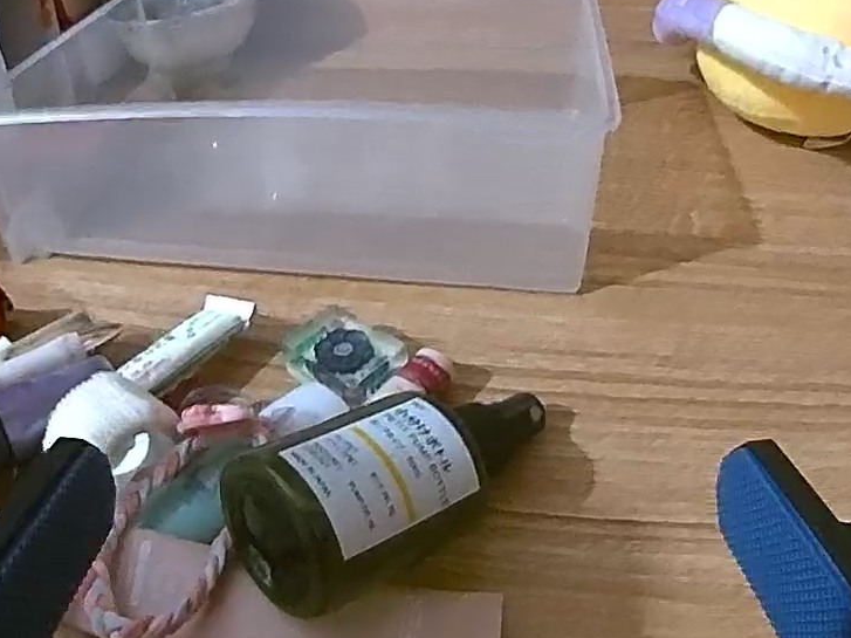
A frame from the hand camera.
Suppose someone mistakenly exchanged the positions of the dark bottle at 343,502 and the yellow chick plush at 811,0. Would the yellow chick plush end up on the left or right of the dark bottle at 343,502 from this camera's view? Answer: Left.
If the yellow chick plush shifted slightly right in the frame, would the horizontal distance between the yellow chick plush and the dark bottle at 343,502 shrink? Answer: No.
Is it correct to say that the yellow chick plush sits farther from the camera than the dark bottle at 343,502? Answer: Yes.
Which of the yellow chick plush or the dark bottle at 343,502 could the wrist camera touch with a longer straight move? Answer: The yellow chick plush.
